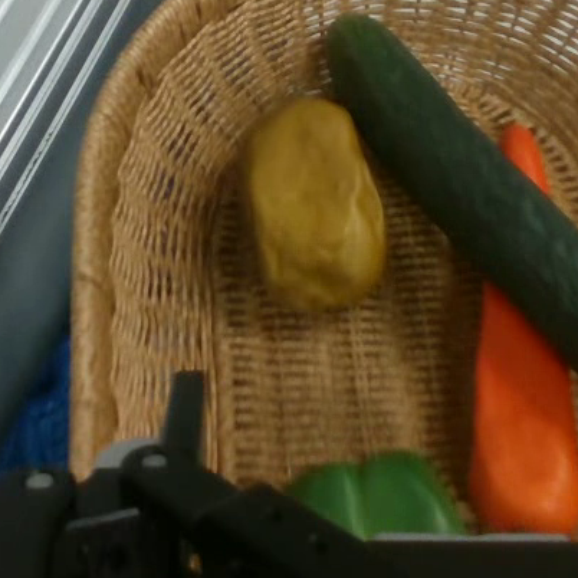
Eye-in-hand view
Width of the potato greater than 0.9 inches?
Yes

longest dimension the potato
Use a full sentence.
The object referred to as the potato is roughly 3.4 inches long.

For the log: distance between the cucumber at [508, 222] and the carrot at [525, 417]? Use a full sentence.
The estimated distance from the carrot to the cucumber is 2.9 inches.

